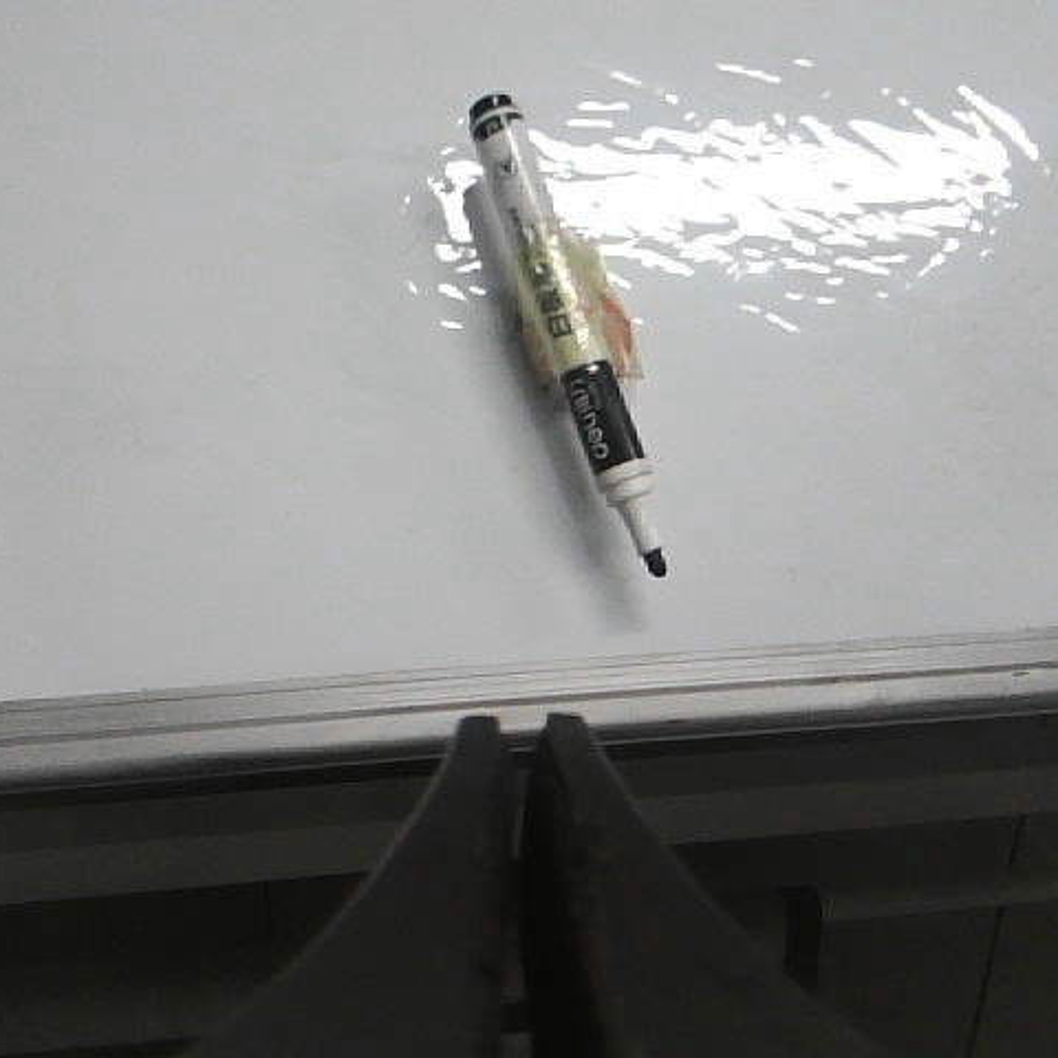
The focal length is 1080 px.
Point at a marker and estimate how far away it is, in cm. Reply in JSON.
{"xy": [549, 287], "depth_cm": 28.6}
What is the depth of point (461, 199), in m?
0.321
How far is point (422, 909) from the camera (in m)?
0.076
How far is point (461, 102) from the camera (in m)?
0.330
